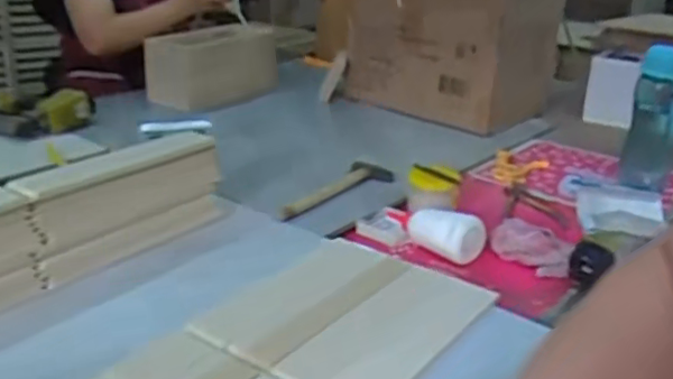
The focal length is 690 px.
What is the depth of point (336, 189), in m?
1.052
